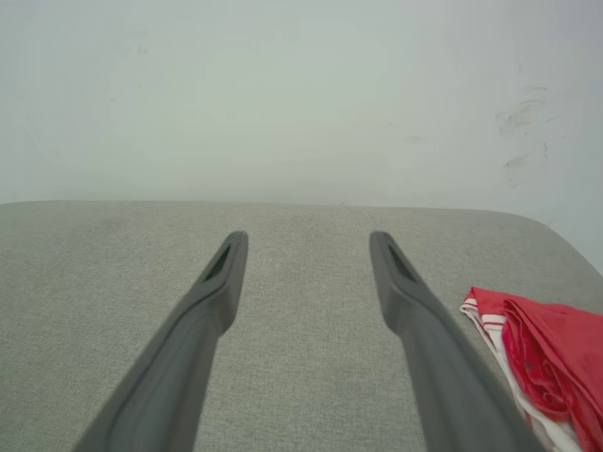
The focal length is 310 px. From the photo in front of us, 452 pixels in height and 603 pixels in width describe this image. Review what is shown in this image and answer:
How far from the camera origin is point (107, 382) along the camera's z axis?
26.0 centimetres

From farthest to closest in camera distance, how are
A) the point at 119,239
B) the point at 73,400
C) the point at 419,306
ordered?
the point at 119,239
the point at 73,400
the point at 419,306

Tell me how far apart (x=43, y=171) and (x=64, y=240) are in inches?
19.86

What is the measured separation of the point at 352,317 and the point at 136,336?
0.213 metres

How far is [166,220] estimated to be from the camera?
496 mm

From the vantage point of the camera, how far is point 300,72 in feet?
1.931

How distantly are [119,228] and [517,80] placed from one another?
73.8cm

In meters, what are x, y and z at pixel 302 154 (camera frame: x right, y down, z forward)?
(0.002, -0.160, 0.672)

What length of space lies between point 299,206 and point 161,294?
270 mm

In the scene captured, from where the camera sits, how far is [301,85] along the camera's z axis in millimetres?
599

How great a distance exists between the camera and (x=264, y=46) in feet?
1.881

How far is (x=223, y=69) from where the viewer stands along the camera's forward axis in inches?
23.78

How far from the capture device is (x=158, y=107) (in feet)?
2.171

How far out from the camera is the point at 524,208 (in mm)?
664

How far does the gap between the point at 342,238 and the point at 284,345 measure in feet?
0.618

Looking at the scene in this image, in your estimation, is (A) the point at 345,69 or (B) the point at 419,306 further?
(A) the point at 345,69

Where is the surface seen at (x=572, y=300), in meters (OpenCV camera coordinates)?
(0.298, 0.082, 0.324)

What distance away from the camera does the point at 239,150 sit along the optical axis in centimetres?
68.8

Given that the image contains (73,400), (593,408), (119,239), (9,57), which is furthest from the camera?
(9,57)

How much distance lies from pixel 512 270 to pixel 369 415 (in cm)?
26.1

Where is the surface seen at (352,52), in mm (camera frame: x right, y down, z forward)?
(95, -324, 559)

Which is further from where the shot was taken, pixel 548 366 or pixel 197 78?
pixel 197 78

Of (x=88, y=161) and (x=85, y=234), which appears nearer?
(x=85, y=234)
